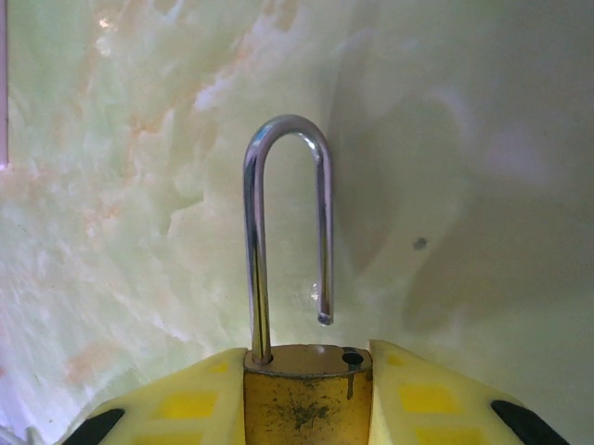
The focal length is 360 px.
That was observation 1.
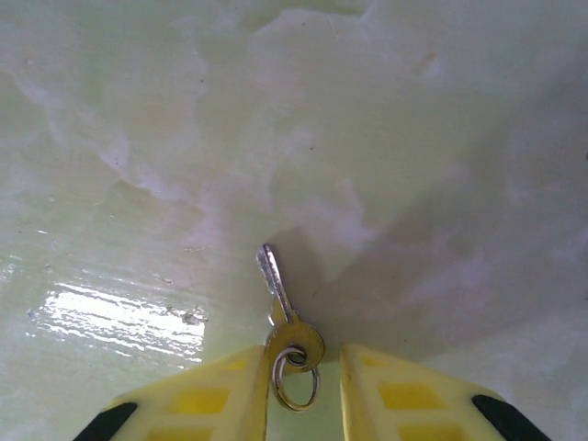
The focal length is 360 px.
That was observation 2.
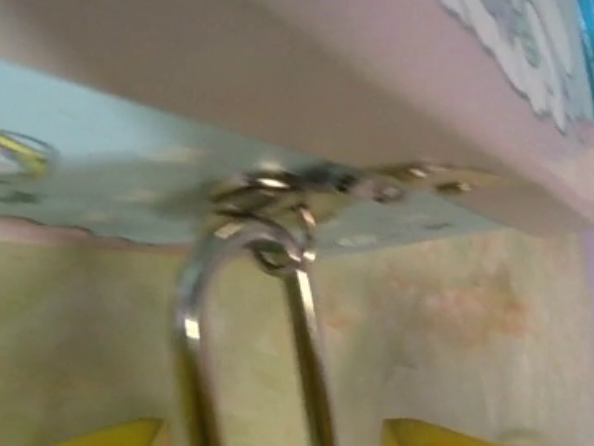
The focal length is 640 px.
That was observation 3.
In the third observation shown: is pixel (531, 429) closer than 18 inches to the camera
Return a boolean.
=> True
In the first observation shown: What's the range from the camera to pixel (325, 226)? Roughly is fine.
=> 4 inches.
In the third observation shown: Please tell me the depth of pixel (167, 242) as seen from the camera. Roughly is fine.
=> 5 inches.
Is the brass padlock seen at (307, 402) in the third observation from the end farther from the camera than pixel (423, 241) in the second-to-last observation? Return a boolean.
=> False
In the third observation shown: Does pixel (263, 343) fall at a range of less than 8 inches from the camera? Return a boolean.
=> True
